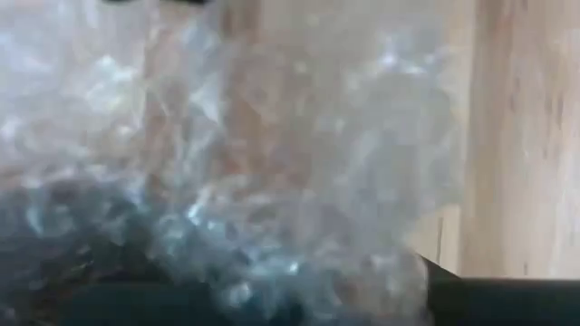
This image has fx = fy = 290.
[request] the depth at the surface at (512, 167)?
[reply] about 4.9 inches
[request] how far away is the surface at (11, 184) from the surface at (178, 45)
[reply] about 3.4 inches
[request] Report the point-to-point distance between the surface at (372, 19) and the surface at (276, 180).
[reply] about 3.0 inches
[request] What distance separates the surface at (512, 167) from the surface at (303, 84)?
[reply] about 3.8 inches
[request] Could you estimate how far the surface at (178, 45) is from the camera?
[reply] about 4.5 inches
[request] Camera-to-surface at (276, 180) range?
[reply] about 4.9 inches
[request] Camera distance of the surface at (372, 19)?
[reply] about 4.5 inches
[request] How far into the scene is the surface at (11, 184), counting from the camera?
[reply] about 4.5 inches
